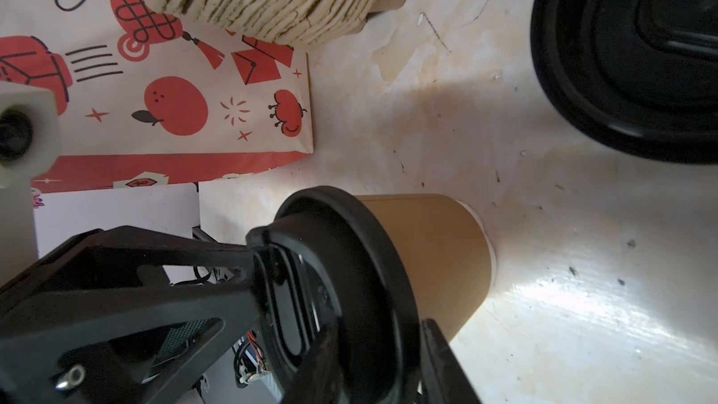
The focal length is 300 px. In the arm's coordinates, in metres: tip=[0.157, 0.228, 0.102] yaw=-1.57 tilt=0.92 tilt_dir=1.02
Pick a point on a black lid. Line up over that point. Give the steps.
Black lid: pixel (369, 262)
Spot straight below the gripper: (381, 340)
Offset right in the picture ≈ -0.006 m
Offset up in the picture ≈ 0.022 m
Picture right, in the arm's axes = (cos(yaw), sin(yaw)) = (cos(-1.57), sin(-1.57)) = (0.001, -1.000)
Picture up, in the arm's axes = (-sin(yaw), cos(yaw)) = (1.000, 0.001)
Move = offset right · picture right + offset up · picture up = -0.006 · (0.001, -1.000) + 0.022 · (1.000, 0.001) = (0.022, 0.006) m
New position = tip + move = (0.157, 0.228) + (0.022, 0.006) = (0.179, 0.234) m
Length of the move = √(0.022² + 0.006²) = 0.023 m
Lined up to begin with (within 0.02 m)? 0.023 ≥ 0.02, so no
